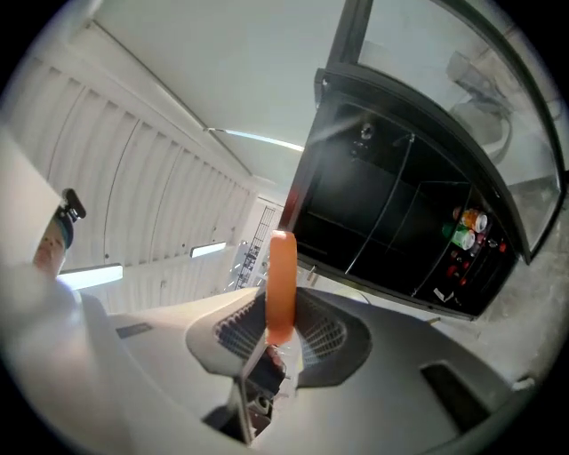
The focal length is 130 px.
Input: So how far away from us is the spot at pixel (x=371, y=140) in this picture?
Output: Estimated at 0.232 meters.
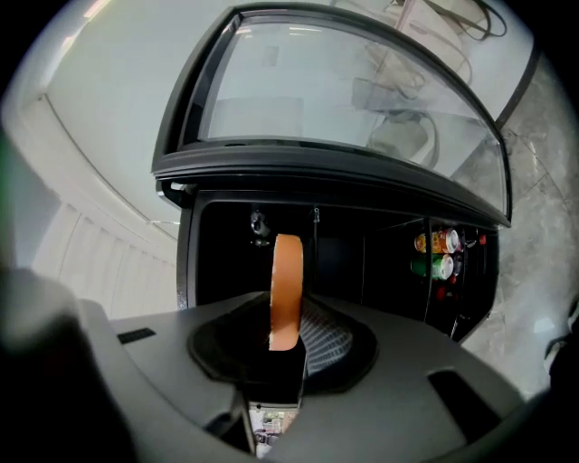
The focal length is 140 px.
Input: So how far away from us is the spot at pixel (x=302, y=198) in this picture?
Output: Estimated at 0.161 meters.
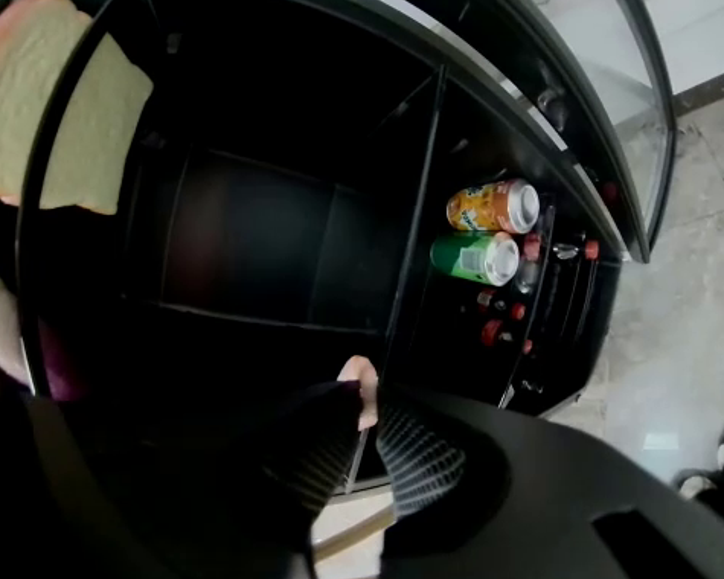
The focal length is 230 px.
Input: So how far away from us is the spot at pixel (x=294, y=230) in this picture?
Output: Estimated at 0.299 meters.
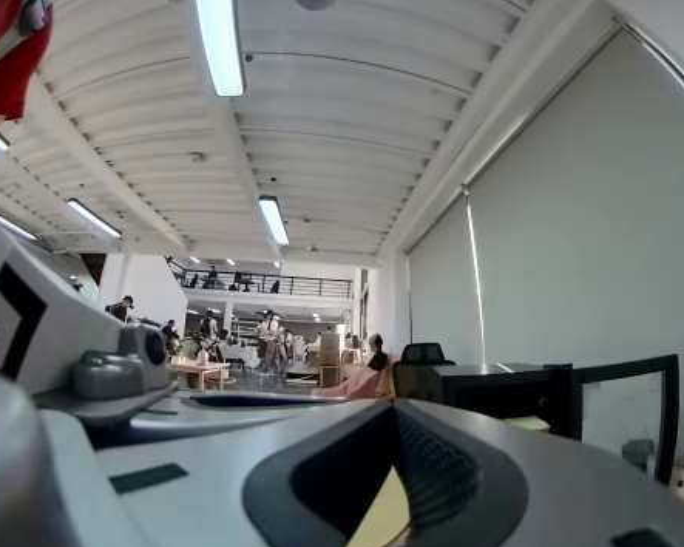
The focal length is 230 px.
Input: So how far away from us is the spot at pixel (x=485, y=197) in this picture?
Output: Estimated at 1.635 meters.
